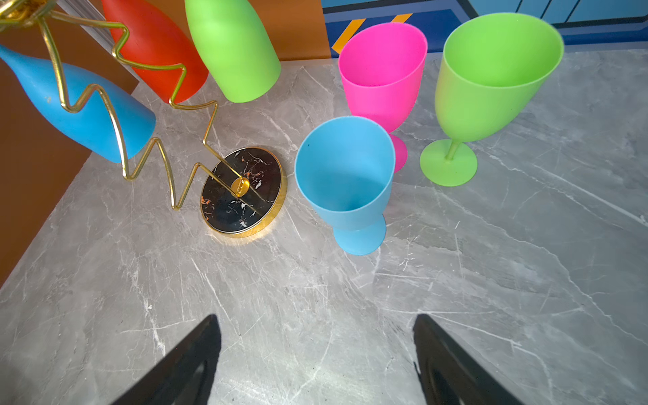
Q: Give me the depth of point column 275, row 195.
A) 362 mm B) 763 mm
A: A
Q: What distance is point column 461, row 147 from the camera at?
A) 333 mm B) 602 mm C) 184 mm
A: A
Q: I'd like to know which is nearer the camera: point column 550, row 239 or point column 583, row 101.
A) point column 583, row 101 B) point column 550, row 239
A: B
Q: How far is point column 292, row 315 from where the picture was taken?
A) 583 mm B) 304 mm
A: B
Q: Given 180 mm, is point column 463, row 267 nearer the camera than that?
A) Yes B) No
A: B
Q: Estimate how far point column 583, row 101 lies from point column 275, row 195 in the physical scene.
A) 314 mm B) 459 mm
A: B
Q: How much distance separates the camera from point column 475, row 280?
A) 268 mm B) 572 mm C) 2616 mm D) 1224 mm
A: A
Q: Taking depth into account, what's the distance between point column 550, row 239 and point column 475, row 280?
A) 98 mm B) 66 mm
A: A
